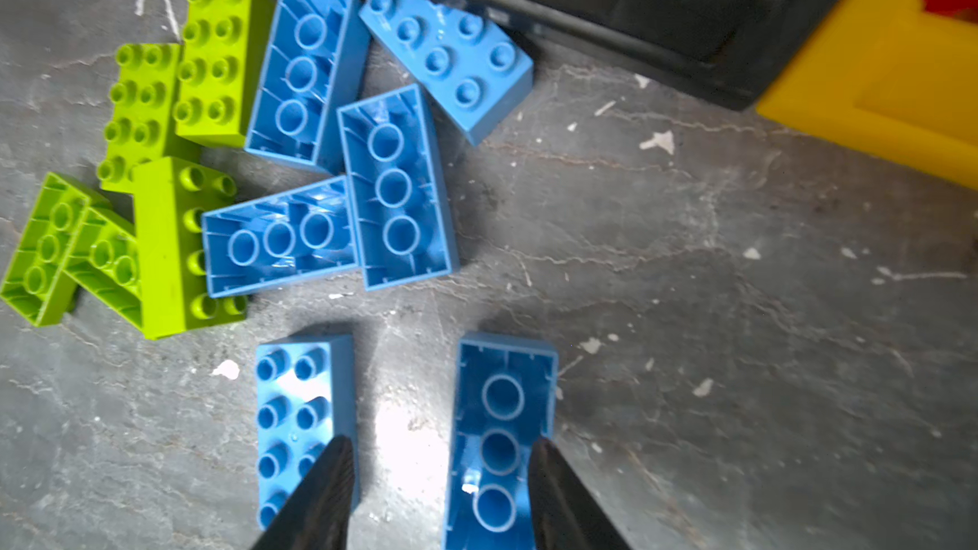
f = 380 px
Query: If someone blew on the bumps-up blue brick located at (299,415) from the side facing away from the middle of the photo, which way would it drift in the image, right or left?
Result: right
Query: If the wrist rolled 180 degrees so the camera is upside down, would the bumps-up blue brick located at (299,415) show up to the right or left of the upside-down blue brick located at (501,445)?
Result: right
